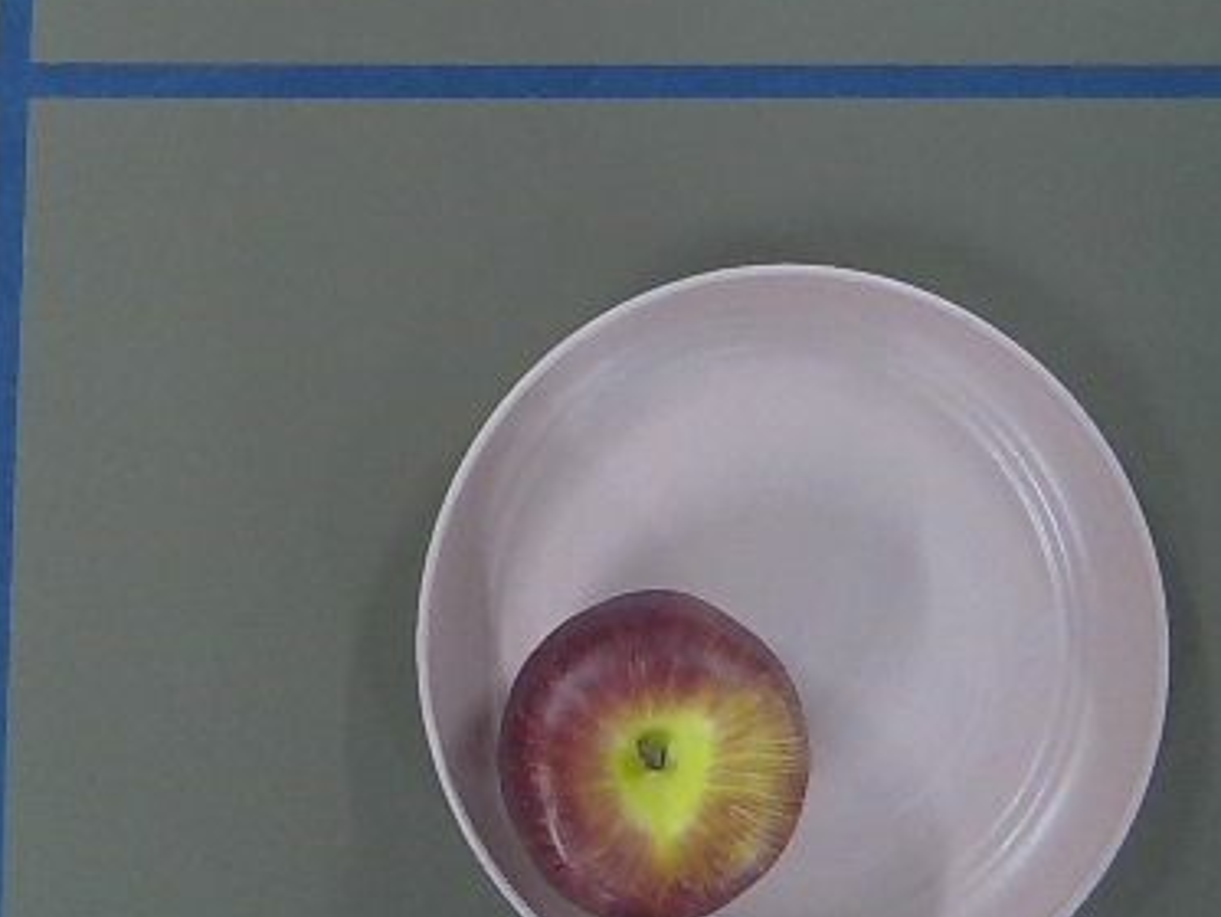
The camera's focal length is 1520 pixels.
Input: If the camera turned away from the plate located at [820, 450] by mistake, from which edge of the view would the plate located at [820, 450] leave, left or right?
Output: right
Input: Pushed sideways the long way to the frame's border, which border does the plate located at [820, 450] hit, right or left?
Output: left
